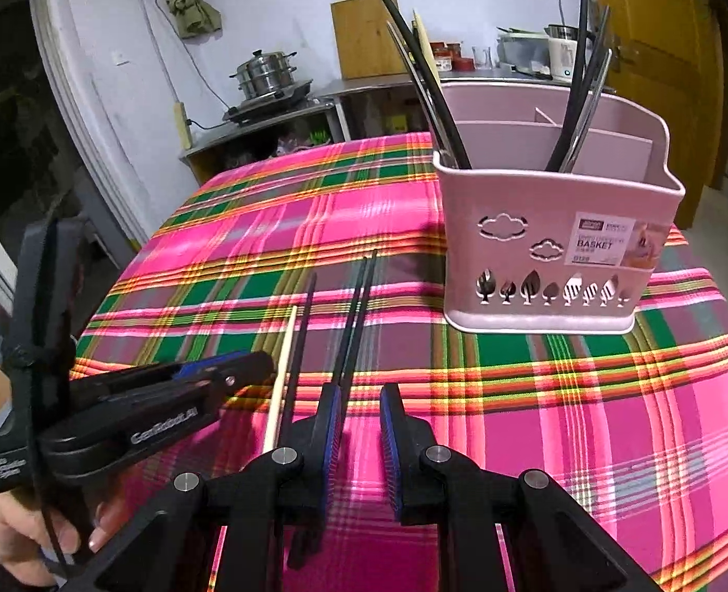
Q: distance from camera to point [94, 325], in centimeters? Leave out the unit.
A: 32.3
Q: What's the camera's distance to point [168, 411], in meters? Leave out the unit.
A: 0.103
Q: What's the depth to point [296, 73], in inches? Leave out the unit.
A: 52.4
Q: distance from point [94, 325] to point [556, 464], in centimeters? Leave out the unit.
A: 51.3
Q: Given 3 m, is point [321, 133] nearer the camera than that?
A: Yes.
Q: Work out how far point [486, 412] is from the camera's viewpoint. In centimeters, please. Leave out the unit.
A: 16.2
